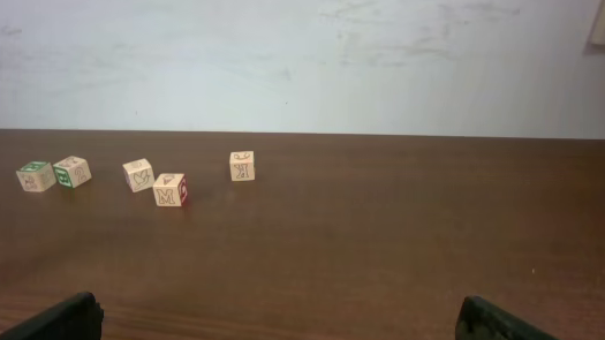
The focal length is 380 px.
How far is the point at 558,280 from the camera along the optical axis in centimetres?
34.0

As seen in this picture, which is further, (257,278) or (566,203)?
(566,203)

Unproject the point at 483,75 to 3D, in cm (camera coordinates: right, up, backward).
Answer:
(26.5, 13.9, -56.8)

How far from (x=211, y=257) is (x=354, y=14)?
1.280 ft

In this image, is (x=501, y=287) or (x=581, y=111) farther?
(x=581, y=111)

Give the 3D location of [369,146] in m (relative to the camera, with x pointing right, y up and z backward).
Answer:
(0.101, 0.035, -0.582)

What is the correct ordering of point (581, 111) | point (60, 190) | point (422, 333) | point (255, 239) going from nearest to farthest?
point (422, 333) < point (255, 239) < point (60, 190) < point (581, 111)

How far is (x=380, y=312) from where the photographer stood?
306 millimetres

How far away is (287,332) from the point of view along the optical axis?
28.7 cm

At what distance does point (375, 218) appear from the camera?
42.1cm

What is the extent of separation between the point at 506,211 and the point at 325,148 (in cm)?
25.5

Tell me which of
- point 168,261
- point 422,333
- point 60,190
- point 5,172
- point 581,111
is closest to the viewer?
point 422,333

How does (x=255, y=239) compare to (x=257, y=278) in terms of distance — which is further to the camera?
(x=255, y=239)

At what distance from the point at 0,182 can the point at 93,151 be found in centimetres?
13.2

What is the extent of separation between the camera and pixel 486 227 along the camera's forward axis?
0.407 meters

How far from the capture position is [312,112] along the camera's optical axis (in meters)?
0.615

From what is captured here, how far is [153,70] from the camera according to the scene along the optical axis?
600 millimetres

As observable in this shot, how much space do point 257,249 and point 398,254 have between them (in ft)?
0.452

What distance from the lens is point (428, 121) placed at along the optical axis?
60.8 centimetres

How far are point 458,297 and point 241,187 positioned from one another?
0.276 metres

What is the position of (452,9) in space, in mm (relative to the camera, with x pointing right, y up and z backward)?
(204, 219, -528)

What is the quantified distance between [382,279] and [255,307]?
0.379 ft

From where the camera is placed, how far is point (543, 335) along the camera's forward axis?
74mm
